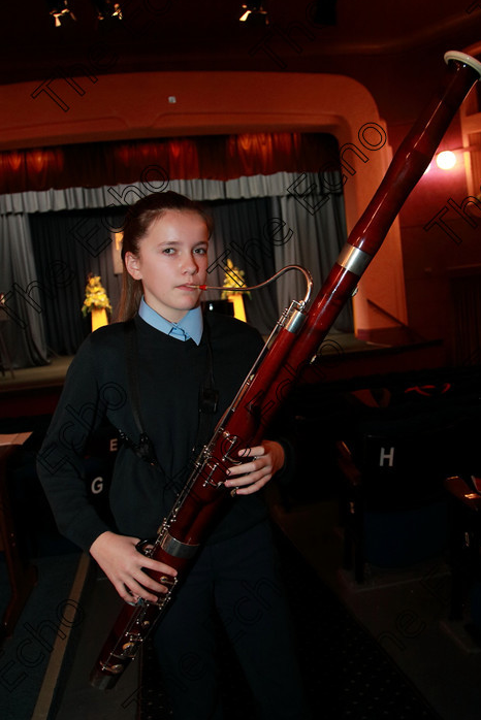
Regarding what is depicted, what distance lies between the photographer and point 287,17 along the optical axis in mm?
7072

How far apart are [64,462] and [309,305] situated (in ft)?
2.26

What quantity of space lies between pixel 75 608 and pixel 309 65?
7.41 m

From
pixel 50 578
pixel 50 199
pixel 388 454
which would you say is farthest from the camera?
pixel 50 199

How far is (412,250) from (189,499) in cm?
746

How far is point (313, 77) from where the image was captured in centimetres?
761

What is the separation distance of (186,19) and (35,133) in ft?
7.58

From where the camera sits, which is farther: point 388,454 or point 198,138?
point 198,138

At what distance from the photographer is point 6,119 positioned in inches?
275

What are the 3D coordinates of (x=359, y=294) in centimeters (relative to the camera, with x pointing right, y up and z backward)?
(175, 96, -832)

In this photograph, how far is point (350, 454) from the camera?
311 cm

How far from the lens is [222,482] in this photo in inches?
48.9

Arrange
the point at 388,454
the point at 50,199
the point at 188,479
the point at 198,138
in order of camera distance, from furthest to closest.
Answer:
the point at 50,199 > the point at 198,138 > the point at 388,454 > the point at 188,479

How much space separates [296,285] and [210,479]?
35.7 ft

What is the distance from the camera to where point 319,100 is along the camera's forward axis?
768 centimetres

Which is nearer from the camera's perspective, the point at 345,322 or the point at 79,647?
the point at 79,647

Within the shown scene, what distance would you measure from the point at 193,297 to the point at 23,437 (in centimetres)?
243

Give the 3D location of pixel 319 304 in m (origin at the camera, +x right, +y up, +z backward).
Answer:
(0.17, 0.12, -1.23)

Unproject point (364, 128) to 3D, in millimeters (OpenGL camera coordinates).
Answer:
(1714, 3190, -7800)

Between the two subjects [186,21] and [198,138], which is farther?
[198,138]

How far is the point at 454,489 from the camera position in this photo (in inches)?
91.8

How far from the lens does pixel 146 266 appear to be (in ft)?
4.46

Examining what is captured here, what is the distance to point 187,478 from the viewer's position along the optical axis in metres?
1.39
